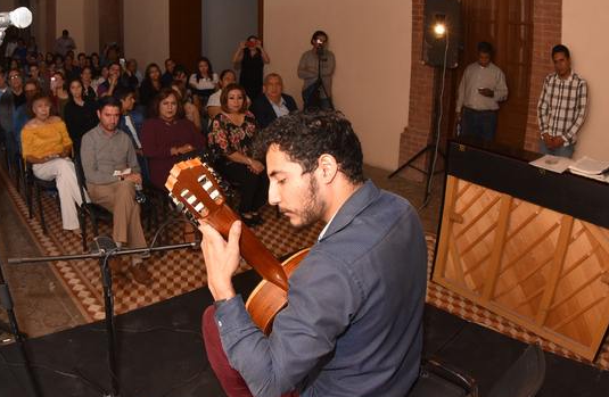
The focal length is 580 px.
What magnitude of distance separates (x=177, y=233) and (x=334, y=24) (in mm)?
3645

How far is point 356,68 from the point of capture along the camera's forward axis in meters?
6.96

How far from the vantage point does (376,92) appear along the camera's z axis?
22.4 feet

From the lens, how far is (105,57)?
1229 centimetres

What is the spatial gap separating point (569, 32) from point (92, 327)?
451 cm

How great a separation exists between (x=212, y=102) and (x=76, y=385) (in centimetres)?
404

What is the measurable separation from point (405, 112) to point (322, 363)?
518cm

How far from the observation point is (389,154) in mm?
6839

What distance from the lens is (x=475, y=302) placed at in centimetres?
375

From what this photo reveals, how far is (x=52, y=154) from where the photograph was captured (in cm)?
470

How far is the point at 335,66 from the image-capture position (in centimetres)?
719

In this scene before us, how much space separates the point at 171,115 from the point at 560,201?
9.59 feet

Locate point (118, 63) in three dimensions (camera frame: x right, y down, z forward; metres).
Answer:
(-3.37, -2.46, 10.41)

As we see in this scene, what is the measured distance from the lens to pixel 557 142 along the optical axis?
510 centimetres

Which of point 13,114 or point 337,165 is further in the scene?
point 13,114

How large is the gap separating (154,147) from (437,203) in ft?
9.08

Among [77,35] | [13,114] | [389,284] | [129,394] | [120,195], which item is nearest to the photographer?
[389,284]

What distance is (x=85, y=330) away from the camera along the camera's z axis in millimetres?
3074

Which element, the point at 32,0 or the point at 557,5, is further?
the point at 32,0

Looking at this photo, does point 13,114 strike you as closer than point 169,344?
No

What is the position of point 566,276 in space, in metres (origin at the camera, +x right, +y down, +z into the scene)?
(1.44, 0.43, 3.25)

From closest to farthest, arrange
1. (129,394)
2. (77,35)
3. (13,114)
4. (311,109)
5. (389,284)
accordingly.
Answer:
1. (389,284)
2. (311,109)
3. (129,394)
4. (13,114)
5. (77,35)

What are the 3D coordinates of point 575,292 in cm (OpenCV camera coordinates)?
(148, 51, 322)
